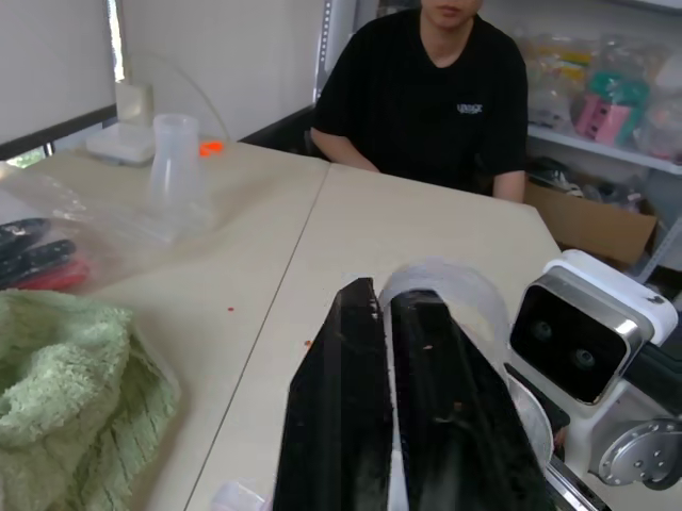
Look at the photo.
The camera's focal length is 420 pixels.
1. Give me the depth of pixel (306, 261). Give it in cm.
Its depth is about 51.3 cm.
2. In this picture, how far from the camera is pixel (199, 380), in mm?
341 mm from the camera.
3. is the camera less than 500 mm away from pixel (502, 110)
No
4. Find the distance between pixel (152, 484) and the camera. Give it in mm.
I'd say 269 mm.
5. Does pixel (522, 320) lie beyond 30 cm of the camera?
No
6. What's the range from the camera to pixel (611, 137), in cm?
147.4 cm, roughly.
